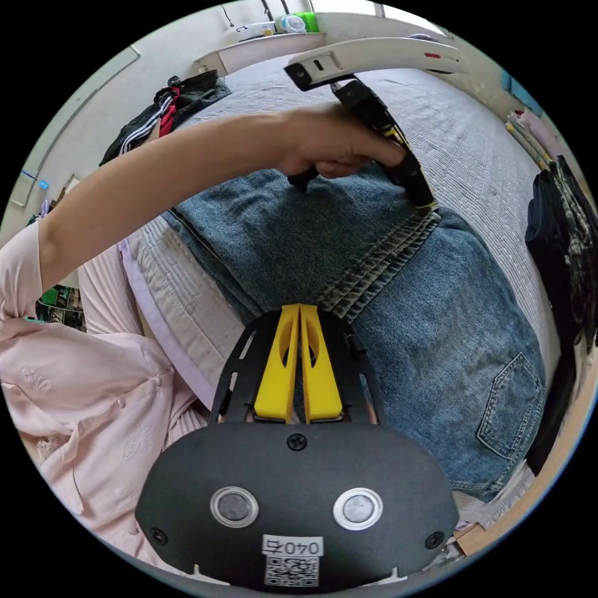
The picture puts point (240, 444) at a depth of 4.2 centimeters.
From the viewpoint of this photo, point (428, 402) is 14.3 centimeters away.
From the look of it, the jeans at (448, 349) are 14.7 centimeters from the camera.
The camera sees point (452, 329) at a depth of 14.8 centimeters.
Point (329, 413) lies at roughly 5.8 centimeters from the camera.
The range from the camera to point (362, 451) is 4.0 centimeters.
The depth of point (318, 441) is 4.4 centimeters.
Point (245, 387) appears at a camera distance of 6.6 centimeters.
